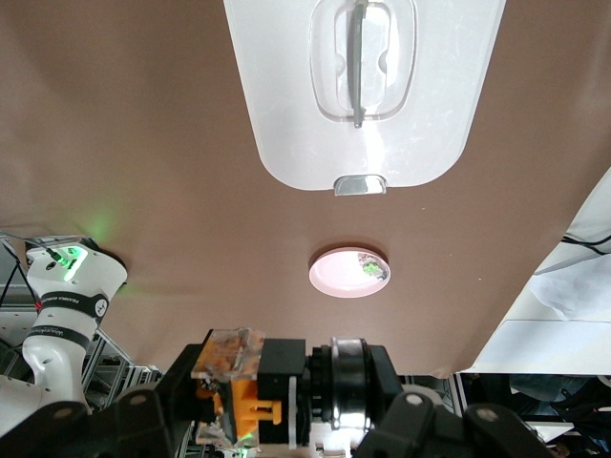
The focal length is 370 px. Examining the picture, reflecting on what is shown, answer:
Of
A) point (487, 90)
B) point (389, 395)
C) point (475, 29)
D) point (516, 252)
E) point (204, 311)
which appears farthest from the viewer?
point (204, 311)

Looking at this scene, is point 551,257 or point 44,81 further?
point 551,257

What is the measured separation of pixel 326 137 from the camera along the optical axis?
0.41 m

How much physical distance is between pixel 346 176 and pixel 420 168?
8.8cm

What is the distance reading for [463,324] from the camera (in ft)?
3.38

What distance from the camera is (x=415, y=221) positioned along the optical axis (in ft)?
2.35

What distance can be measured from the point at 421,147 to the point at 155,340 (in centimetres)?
106.5

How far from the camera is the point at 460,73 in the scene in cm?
35.0

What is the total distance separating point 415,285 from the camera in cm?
88.7

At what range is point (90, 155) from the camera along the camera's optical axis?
0.62 metres

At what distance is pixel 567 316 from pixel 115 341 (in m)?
1.33

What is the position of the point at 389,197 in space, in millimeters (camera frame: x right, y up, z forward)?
(146, 64, 673)

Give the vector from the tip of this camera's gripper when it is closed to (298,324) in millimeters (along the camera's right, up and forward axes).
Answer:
(-19, -199, 891)

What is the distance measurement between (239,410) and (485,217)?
2.247 ft

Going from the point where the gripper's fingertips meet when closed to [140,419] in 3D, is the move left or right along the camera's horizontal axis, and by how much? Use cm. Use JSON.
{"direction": "left", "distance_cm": 3.6}

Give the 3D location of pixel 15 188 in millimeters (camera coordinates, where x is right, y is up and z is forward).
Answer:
(-548, 84, 687)

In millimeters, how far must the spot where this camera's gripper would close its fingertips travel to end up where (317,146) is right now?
299

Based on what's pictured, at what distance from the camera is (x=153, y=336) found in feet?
3.75

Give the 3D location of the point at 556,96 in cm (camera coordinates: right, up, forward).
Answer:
(34.9, 19.2, 51.7)

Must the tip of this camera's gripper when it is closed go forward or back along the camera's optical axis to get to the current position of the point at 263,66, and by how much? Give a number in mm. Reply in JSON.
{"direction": "forward", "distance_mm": 186}

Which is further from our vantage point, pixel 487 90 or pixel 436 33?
pixel 487 90

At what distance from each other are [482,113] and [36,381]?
2.927ft

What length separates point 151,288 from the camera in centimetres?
93.4

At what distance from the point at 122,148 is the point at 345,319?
0.69m

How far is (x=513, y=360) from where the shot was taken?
1.22 meters

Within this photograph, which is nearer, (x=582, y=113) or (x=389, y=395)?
(x=389, y=395)

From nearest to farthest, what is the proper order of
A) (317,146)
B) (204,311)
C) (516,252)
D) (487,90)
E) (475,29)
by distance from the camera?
(475,29) < (317,146) < (487,90) < (516,252) < (204,311)
